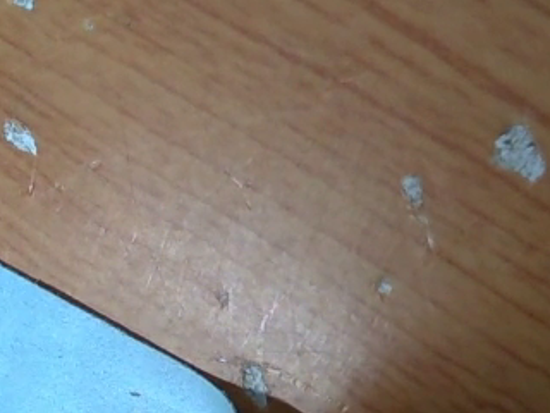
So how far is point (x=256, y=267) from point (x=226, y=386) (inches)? approx. 0.8 inches
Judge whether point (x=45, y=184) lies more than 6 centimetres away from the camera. yes
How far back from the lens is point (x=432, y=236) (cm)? approx. 7.8 centimetres
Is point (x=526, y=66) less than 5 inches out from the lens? yes
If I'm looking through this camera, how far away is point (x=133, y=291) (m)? approx. 0.097 metres
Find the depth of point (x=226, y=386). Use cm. approx. 9.4 centimetres
